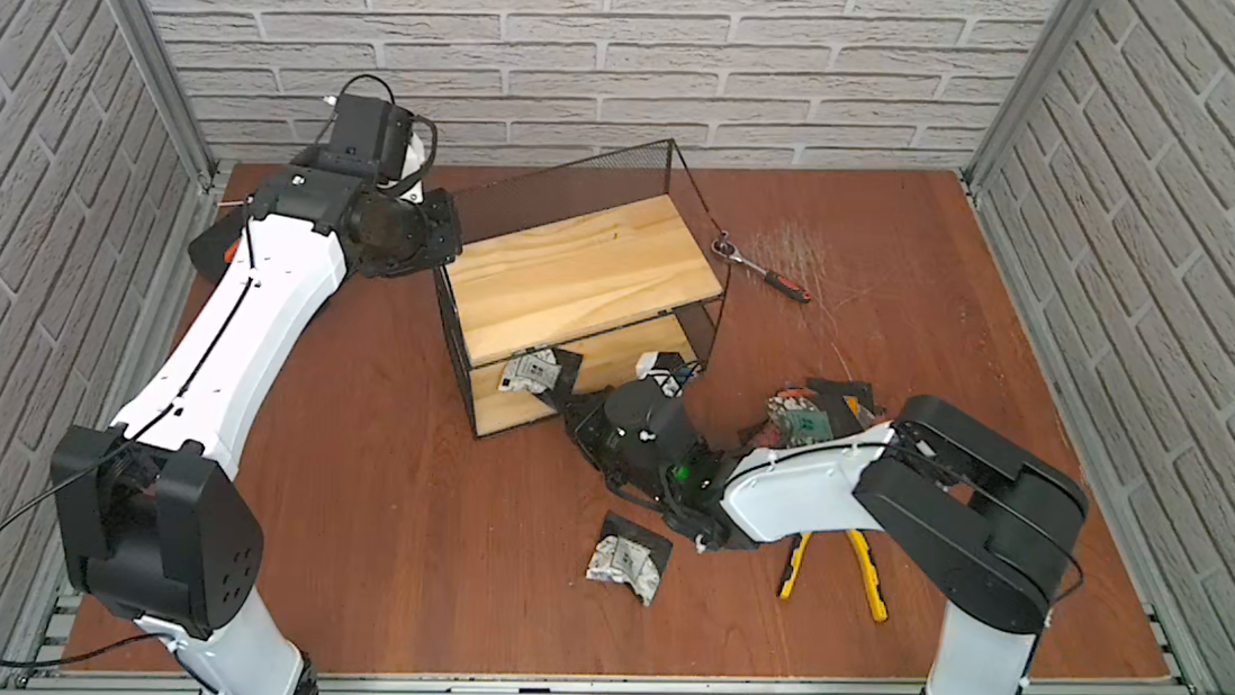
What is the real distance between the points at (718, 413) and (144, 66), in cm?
87.1
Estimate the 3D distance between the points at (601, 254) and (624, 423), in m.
0.257
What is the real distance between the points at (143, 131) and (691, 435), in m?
0.847
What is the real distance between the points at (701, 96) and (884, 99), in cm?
26.5
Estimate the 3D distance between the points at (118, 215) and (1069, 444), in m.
1.191
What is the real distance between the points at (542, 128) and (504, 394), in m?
0.429
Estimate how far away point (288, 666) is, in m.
0.648
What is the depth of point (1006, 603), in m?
0.475
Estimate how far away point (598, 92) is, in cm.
116.1
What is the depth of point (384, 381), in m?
0.998
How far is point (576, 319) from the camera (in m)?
0.871
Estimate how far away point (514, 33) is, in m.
1.087
